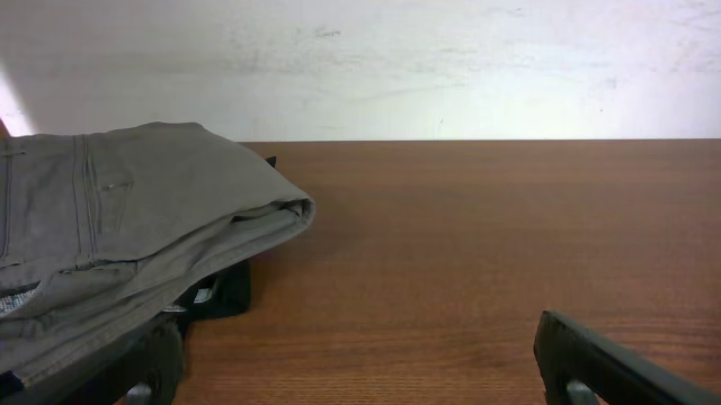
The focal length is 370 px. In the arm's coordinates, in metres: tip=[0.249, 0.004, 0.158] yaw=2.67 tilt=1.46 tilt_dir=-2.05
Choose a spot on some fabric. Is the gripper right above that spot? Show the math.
Fabric: at (141, 206)
Where the gripper would land: below the image
Error right in the image ≈ -0.184 m
Error up in the image ≈ 0.194 m
Image right, in the arm's axes = (cos(yaw), sin(yaw)) = (cos(2.67), sin(2.67)) = (-0.891, 0.454)
Image up, in the arm's axes = (-sin(yaw), cos(yaw)) = (-0.454, -0.891)
Move = error right × image right + error up × image up = -0.184 × (-0.891, 0.454) + 0.194 × (-0.454, -0.891) = (0.076, -0.256) m
New position = tip + move = (0.249, 0.004) + (0.076, -0.256) = (0.325, -0.252) m
Length of the move = √(0.076² + (-0.256)²) = 0.267 m
Lined up (within 0.02 m)? 0.267 ≥ 0.02, so no
